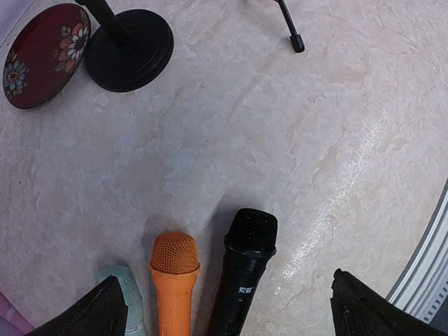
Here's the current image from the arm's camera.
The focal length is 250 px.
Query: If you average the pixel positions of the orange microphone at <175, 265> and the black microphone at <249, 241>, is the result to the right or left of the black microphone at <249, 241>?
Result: left
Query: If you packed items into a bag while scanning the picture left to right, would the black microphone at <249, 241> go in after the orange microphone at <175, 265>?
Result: yes
